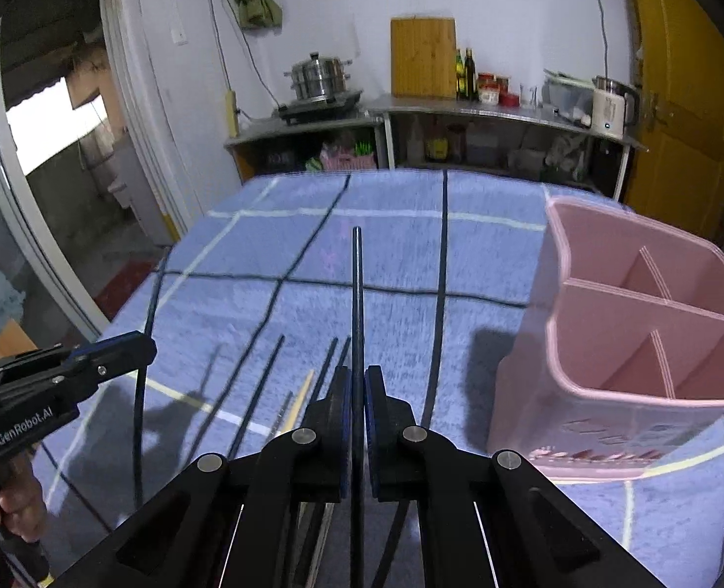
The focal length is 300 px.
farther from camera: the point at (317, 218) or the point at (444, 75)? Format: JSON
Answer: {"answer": "point at (444, 75)"}
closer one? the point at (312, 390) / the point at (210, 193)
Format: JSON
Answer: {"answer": "point at (312, 390)"}
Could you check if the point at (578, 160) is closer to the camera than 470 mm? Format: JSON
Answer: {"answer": false}
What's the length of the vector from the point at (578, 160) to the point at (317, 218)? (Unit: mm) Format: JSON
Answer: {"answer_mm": 1412}
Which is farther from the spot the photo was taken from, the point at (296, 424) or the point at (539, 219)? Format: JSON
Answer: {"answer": "point at (539, 219)"}
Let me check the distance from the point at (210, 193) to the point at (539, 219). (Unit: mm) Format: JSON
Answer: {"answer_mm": 1284}
